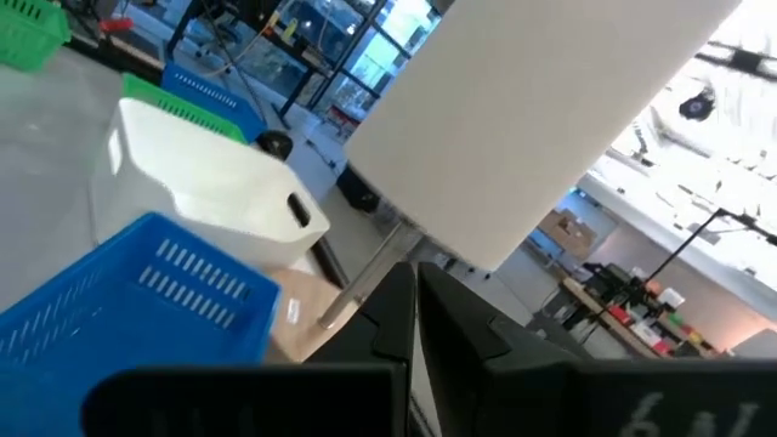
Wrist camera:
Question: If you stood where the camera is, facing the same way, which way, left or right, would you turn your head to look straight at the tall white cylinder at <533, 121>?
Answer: right

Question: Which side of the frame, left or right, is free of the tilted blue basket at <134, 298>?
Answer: right

